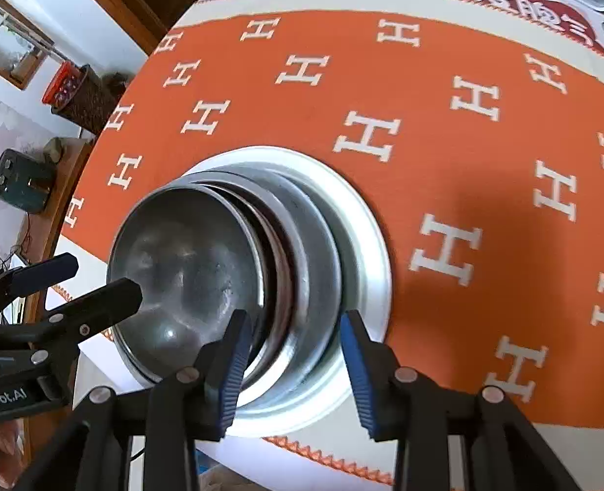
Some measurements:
[request] How far is the spot at pixel 454,316 from me, looking through this camera? In centimetres, please. A rough figure will do. Tell me briefly.
[reply] Maybe 18 cm.
[request] What's the distance to the spot at pixel 419,196 from the camera position? In centimetres, please. A rough figure will do. Tell me briefly.
[reply] 21 cm from the camera.
[request] The spot at pixel 123,106 is further than the spot at pixel 478,402 by how much? In centimetres, please. A rough figure will do. Tell me briefly.
[reply] About 28 cm.
[request] what is distance of the spot at pixel 371,75 to the camera
In centimetres, please. A rough figure will do. Tell me briefly.
[reply] Approximately 24 cm.
[request] Compute the norm of the vector from the spot at pixel 371,75 to the spot at pixel 478,402. In centimetres, please. A rough figure will do. Answer in a sentence.
[reply] My estimate is 27 cm.
[request] For this photo, is the spot at pixel 306,427 or the spot at pixel 152,31 closer to the camera? Tell me briefly.
[reply] the spot at pixel 306,427
